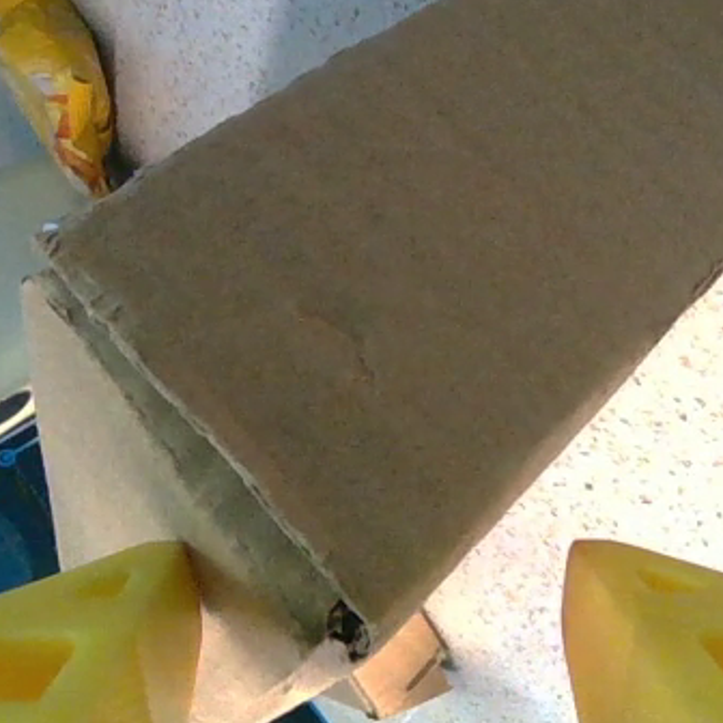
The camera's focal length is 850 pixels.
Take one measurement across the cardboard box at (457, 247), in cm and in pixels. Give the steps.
Physical size ≈ 5.3 cm
Edges: (332, 59), (577, 428)
Apparent size = sqrt((577 - 332)^2 + (428 - 59)^2) = 443 px
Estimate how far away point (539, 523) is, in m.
0.34
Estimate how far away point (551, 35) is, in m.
0.12
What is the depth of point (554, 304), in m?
0.10
